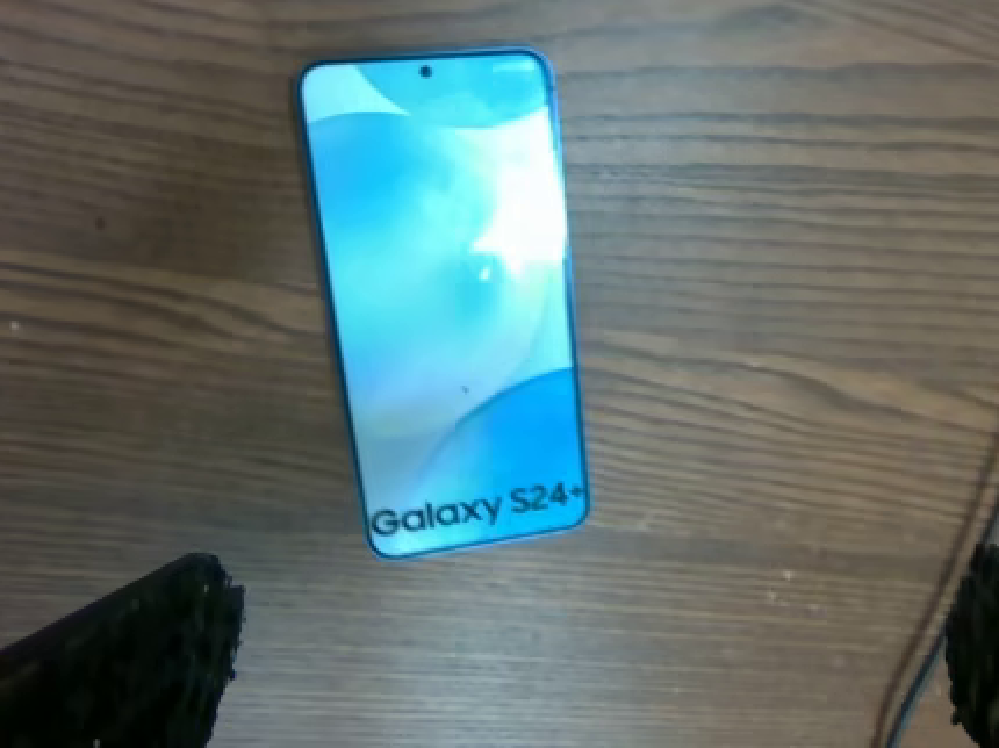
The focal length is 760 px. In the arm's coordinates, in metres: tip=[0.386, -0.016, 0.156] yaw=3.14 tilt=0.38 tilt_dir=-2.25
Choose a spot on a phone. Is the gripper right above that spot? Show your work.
Phone: at (426, 124)
Where the gripper would land: (485, 360)
Gap right in the picture ≈ -0.017 m
Gap up in the picture ≈ 0.073 m
Picture right, in the arm's axes = (cos(yaw), sin(yaw)) = (cos(3.14), sin(3.14)) = (-1.000, 0.002)
Picture up, in the arm's axes = (-sin(yaw), cos(yaw)) = (-0.002, -1.000)
Move = gap right × picture right + gap up × picture up = -0.017 × (-1.000, 0.002) + 0.073 × (-0.002, -1.000) = (0.017, -0.073) m
Goal = tip + move = (0.386, -0.016) + (0.017, -0.073) = (0.403, -0.089) m
Distance to move = √(0.017² + (-0.073)²) = 0.075 m
Lined up (within 0.02 m)? 0.075 ≥ 0.02, so no
